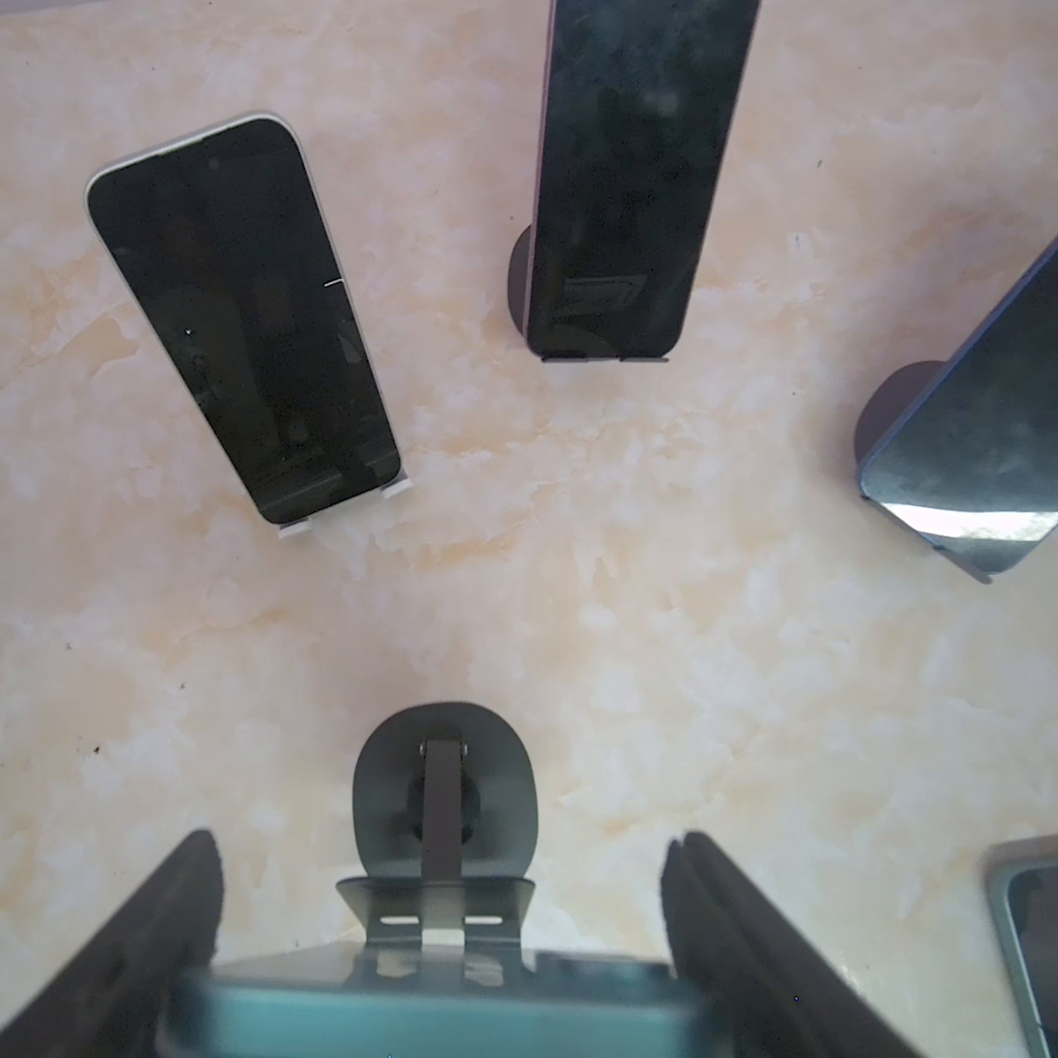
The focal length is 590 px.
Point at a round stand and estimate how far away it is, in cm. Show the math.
Position in the image: (883, 398)
Opposite edges: (853, 443), (925, 361)
Size in the image = sqrt((925 - 853)**2 + (443 - 361)**2) = 109 px
Actual size ~ 5.6 cm
Depth = focal length * actual size / size in the image = 590 * 5.6 / 109 = 30.3 cm
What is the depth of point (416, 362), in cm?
31.0
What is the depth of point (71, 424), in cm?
31.1
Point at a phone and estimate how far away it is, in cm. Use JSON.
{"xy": [208, 218], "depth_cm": 19.5}
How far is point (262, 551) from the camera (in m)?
0.29
